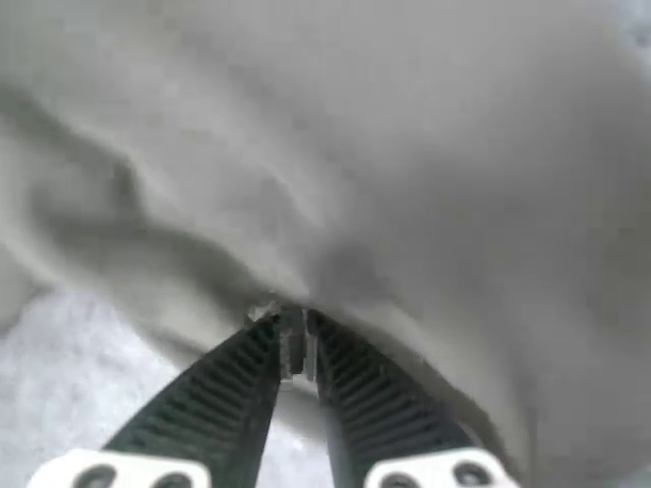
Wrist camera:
Query: Is the spot at (380, 399) less than 20cm from the camera?
Result: yes
Query: Is the spot at (206, 149) less than 6cm from the camera?
Result: no
Query: Is the spot at (140, 88) less than 20cm from the camera?
Result: yes
